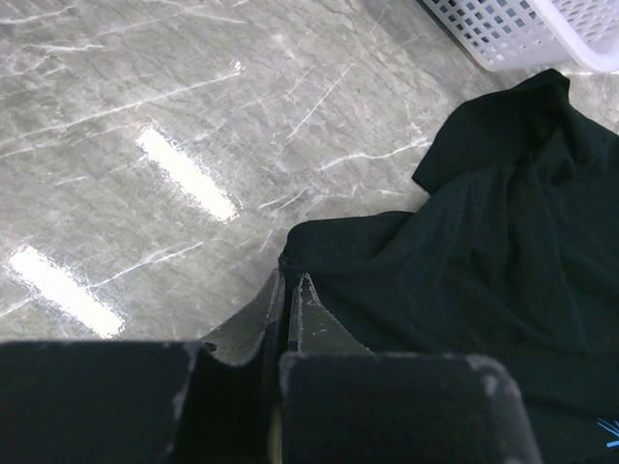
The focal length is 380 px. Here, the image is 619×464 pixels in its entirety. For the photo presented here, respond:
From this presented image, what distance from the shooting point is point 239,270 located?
281 mm

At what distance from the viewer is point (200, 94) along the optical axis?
27.5 cm

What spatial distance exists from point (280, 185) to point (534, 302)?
0.240 m

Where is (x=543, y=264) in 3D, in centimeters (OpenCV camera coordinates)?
(20.4, 2.6, 32.5)

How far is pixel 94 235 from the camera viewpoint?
9.84 inches

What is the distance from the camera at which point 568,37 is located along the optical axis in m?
0.257

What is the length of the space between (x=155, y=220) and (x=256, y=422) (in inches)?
8.97

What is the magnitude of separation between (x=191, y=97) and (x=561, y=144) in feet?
1.068

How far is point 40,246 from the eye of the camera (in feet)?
0.786

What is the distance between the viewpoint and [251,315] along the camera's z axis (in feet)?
0.317

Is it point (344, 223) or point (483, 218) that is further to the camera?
point (483, 218)

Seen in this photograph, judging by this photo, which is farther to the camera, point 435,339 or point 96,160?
point 435,339

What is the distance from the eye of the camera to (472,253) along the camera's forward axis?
31.8cm

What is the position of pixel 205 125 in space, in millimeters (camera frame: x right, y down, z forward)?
(-75, -80, 275)

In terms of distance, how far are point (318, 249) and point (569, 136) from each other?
0.261 metres

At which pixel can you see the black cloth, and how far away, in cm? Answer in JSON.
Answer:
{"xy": [464, 280], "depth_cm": 31.2}

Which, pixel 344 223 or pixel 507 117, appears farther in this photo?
pixel 507 117

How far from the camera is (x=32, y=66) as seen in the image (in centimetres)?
24.1
